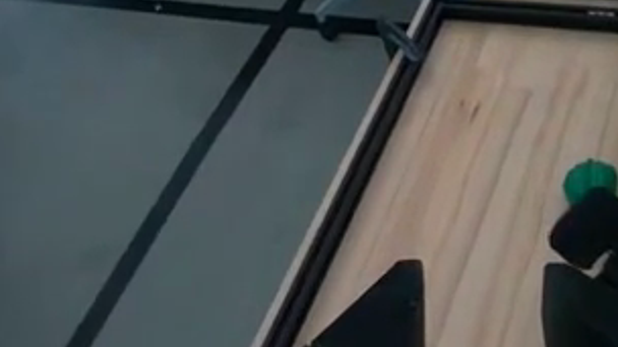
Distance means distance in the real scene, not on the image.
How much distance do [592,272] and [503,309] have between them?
0.434 feet

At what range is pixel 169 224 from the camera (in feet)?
6.32

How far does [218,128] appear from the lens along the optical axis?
6.849 feet

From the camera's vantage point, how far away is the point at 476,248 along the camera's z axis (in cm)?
60.3

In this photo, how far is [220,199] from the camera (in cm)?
191.2

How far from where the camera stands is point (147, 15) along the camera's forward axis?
8.485 ft

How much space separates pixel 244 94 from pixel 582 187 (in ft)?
5.47

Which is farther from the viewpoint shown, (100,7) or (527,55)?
(100,7)

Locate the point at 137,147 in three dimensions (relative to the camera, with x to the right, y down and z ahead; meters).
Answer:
(-0.520, -0.081, 2.162)

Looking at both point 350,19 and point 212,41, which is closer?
point 350,19

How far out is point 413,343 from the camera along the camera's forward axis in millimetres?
83

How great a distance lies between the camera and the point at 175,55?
2.38 m

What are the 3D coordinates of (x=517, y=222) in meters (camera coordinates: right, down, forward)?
(0.198, 0.046, 0.604)

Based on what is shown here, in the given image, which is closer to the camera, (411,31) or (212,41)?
(411,31)

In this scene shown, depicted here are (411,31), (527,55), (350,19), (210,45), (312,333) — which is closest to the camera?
(312,333)

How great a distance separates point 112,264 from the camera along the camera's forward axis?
190.9 centimetres

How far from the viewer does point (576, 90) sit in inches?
26.19

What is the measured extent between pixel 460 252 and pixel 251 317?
1.11 m

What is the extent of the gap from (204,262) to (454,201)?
1246 mm

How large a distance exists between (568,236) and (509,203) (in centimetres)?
17.0

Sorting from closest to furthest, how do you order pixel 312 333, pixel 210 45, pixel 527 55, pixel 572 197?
pixel 572 197 → pixel 312 333 → pixel 527 55 → pixel 210 45

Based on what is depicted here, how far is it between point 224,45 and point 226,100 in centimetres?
27.2

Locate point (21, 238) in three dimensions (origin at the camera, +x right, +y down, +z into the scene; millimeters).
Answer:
(-829, 192, 2093)
